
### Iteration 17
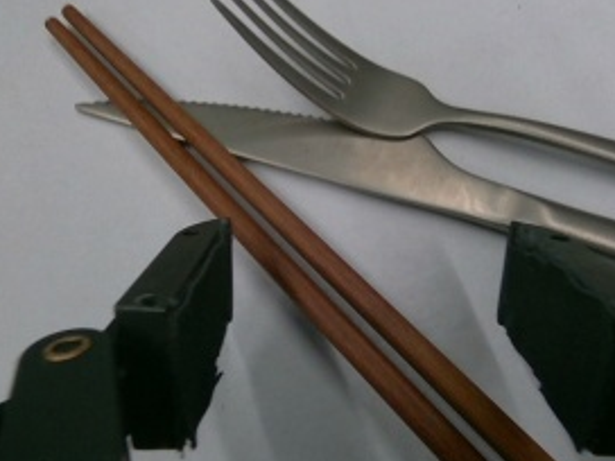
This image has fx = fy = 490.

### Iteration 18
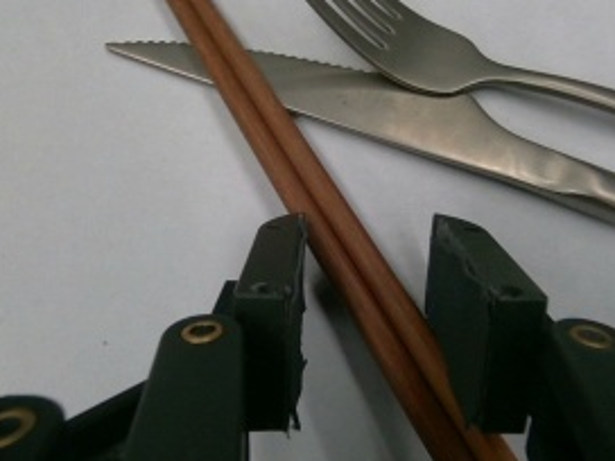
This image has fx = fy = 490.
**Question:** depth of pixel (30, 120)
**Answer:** 12.6 centimeters.

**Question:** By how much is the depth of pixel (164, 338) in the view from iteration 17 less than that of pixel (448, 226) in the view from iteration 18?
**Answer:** 2.2 centimeters.

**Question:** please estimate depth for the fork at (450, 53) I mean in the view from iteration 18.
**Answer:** 12.4 centimeters.

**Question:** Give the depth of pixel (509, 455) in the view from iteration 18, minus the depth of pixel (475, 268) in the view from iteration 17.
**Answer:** -3.8 centimeters.

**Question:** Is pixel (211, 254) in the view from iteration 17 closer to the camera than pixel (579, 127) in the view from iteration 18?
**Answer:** Yes.

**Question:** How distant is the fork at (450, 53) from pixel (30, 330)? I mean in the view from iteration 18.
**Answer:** 12.0 centimeters.

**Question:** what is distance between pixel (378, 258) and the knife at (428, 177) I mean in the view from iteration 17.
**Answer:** 2.5 centimeters.

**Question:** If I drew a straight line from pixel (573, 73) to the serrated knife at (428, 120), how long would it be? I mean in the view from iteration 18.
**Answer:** 4.1 centimeters.

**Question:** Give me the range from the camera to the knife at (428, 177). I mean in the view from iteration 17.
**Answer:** 12.5 centimeters.

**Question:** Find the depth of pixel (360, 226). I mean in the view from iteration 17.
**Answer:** 12.4 centimeters.

